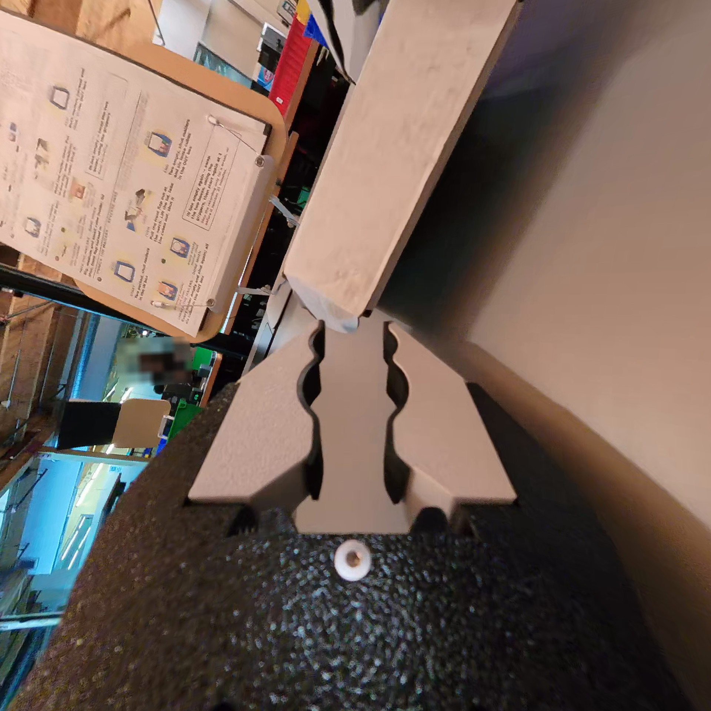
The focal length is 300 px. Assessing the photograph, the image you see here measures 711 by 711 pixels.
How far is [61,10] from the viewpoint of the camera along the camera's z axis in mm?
3467

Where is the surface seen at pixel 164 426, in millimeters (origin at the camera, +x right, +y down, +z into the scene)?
(-1167, 431, 1824)

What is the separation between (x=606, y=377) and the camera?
8.9 cm

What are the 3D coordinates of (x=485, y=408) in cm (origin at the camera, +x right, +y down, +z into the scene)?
(3.8, 1.5, 8.6)

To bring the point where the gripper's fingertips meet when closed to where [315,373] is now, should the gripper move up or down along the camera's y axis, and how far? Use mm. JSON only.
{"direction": "down", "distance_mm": 21}

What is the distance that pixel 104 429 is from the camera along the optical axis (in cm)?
166.9

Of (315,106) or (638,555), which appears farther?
(315,106)

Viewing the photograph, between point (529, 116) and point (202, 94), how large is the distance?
42.1cm

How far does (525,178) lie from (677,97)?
0.049 meters

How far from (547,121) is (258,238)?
161.7cm

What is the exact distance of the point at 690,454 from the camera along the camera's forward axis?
7.0 centimetres

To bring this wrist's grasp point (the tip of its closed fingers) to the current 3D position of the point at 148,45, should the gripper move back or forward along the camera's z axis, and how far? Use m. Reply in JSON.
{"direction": "forward", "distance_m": 0.220}

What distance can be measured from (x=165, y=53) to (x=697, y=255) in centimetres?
56.3

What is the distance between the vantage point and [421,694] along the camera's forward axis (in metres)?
0.038

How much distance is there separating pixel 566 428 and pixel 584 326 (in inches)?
1.33

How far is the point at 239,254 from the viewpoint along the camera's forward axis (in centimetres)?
40.4

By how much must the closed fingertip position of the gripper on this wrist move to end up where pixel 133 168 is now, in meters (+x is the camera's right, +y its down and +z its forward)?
(-0.295, -0.235, 0.244)

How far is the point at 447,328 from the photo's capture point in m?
0.153

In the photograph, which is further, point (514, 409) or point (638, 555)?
point (514, 409)

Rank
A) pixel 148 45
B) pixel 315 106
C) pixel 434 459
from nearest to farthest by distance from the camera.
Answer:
pixel 434 459
pixel 148 45
pixel 315 106

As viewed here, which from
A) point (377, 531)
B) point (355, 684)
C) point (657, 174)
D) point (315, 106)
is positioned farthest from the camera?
point (315, 106)

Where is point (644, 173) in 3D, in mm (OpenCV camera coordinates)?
(93, -58, 95)

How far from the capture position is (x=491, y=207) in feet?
0.494

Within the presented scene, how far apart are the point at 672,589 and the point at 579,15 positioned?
22.2cm

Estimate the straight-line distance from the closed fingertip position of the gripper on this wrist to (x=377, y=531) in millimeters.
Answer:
106

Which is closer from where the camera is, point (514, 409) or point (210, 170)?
point (514, 409)

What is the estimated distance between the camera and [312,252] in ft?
0.461
